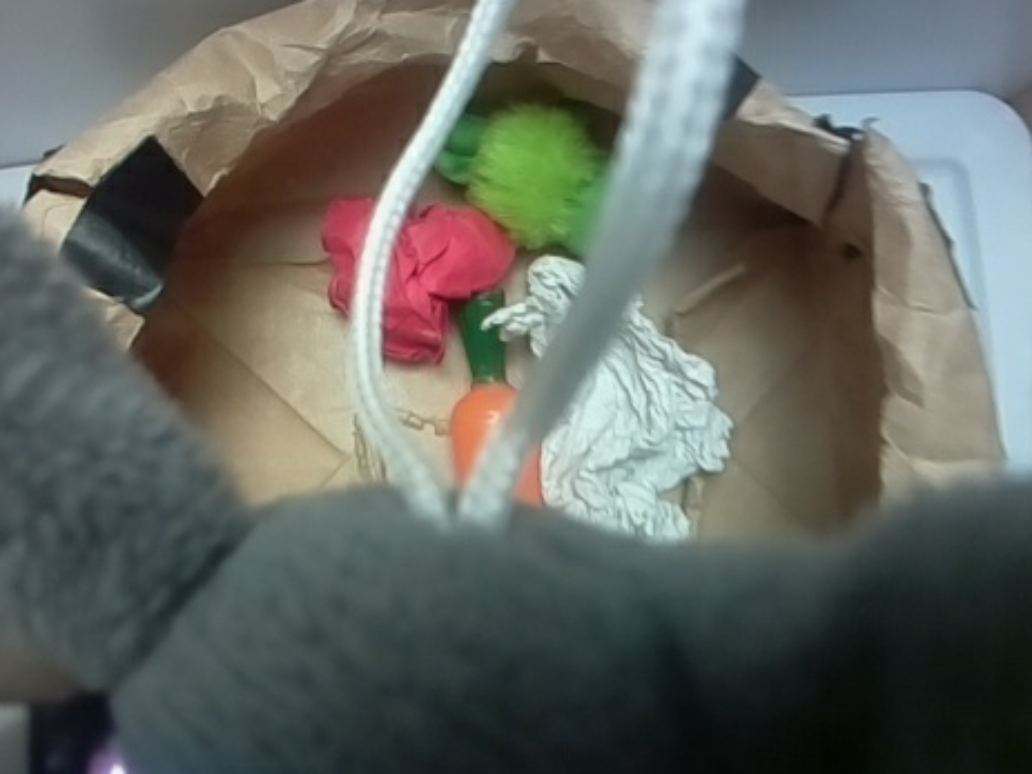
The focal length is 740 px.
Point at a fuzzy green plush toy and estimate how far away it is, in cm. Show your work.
Location: (536, 168)
Opposite edges: (506, 229), (537, 101)
Span in pixels = sqrt((537 - 506)**2 + (229 - 101)**2) = 132 px
Physical span ~ 4.2 cm
Distance = focal length * physical span / span in pixels = 740 * 4.2 / 132 = 23.5 cm
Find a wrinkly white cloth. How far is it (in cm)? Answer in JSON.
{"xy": [629, 411], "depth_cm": 24.2}
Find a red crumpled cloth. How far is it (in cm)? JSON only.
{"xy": [420, 275], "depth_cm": 23.0}
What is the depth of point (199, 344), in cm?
27.1
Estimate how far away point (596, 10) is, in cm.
17.0
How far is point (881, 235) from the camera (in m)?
0.151
